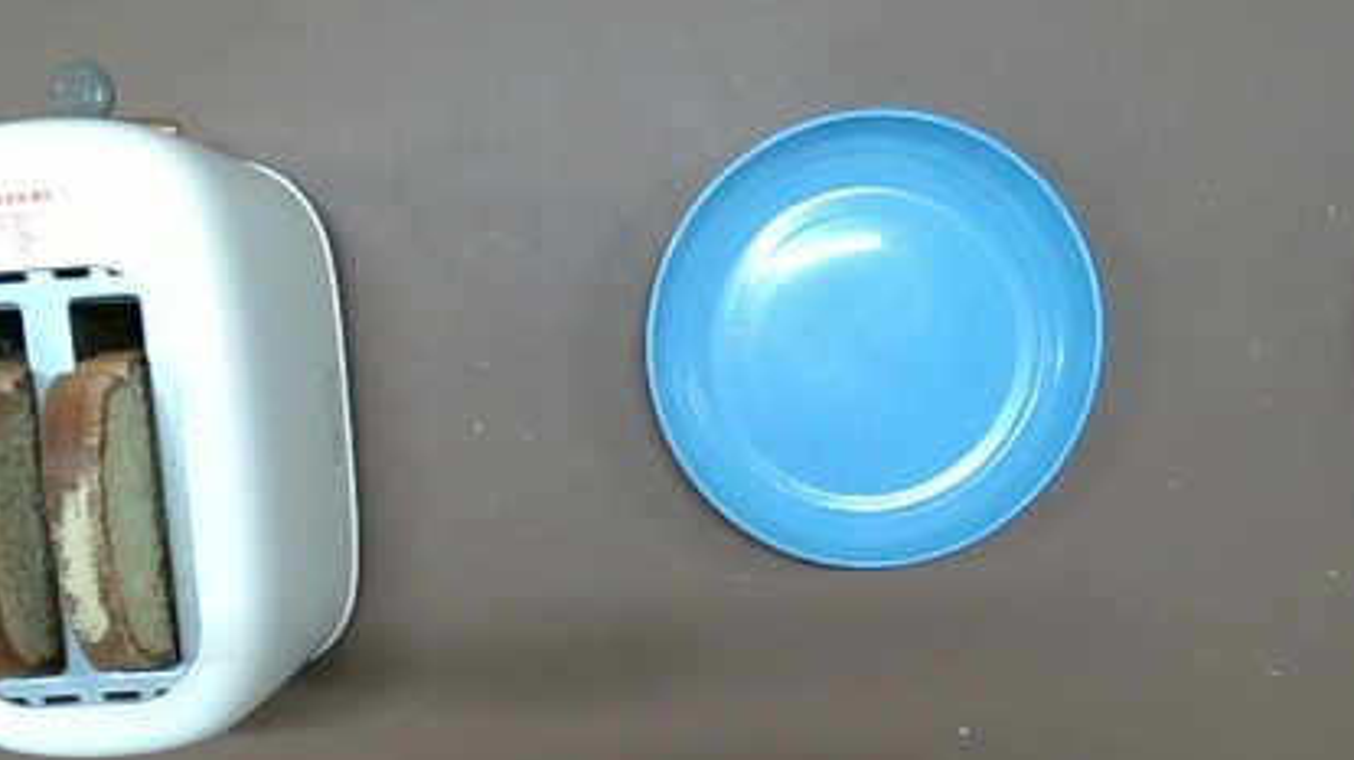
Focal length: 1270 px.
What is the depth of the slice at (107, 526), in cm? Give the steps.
Physical size ≈ 9.9 cm
Opposite edges: (89, 360), (123, 668)
Size in pixels = √((123 − 89)² + (668 − 360)²) = 310 px
Depth = focal length × physical size ÷ size in pixels = 1270 × 9.9 ÷ 310 = 40.6 cm
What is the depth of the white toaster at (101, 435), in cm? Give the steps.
Physical size ≈ 21.5 cm
Opposite edges: (101, 122), (101, 755)
Size in pixels = 755 − 122 = 633 px
Depth = focal length × physical size ÷ size in pixels = 1270 × 21.5 ÷ 633 = 43.1 cm
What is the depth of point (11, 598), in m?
0.41
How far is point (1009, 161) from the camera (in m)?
0.53
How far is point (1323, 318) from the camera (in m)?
0.56
